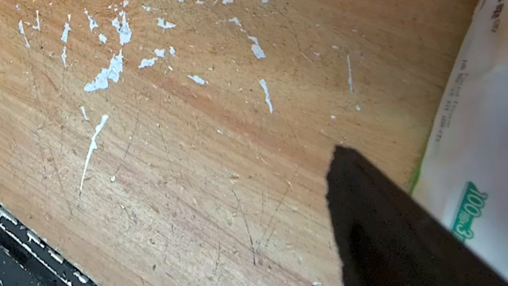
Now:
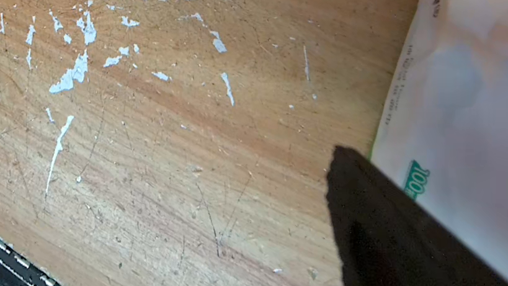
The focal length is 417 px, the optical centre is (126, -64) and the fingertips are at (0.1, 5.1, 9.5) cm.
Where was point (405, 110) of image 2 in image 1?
[459, 128]
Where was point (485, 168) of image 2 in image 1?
out of view
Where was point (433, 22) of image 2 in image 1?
[491, 37]
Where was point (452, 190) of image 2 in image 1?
out of view
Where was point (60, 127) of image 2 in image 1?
[95, 126]
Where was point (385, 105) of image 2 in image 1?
[435, 120]
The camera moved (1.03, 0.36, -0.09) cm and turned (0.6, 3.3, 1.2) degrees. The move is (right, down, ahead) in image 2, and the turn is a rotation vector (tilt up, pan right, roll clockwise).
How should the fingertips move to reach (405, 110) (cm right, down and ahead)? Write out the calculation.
Match in image 1: (459, 128)
Lens distortion: small
Corrected for the turn = (459, 128) rotated by (-0.6, -3.3, -1.2) degrees = (427, 118)
Parallax in x = 427 - 405 = 22 px
Pixels from centre = 427 - 126 = 301 px
Depth = (focal length * move right - pixels from centre * move ahead) / parallax = (417 * 1.03 - 301 * (-0.09)) / 22 = (429.51 - (-27.09)) / 22 = 456.6 / 22 = 20.8 cm
Right of the camera ~ 14.0 cm
Down from the camera ~ 8.1 cm
From the fingertips = (right, down, depth) - fingertips = (14.0, 8.1, 20.8) - (0.1, 5.1, 9.5) = (13.9, 3.0, 11.3) cm
Would the fingertips close on that exact spot? no
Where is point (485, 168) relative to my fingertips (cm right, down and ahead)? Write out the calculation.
Match in image 1: out of view, so can't triangulate
Depth ~ 18.0 cm
Right of the camera ~ 15.6 cm
Down from the camera ~ 9.4 cm
From the fingertips = (right, down, depth) - fingertips = (15.6, 9.4, 18.0) - (0.1, 5.1, 9.5) = (15.5, 4.3, 8.5) cm
Would the fingertips close on that exact spot? no
